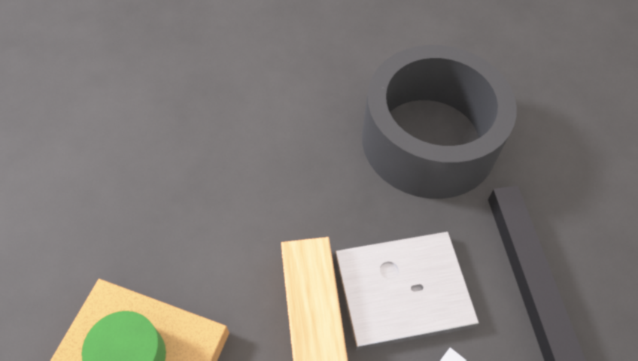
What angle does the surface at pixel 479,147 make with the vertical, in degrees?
90°

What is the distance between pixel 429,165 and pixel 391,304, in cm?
9 cm

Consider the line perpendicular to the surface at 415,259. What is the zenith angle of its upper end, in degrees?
0°

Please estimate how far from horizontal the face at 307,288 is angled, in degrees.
0°

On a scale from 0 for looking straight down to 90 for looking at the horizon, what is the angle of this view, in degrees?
31°

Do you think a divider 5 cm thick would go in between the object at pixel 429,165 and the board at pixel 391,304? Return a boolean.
false

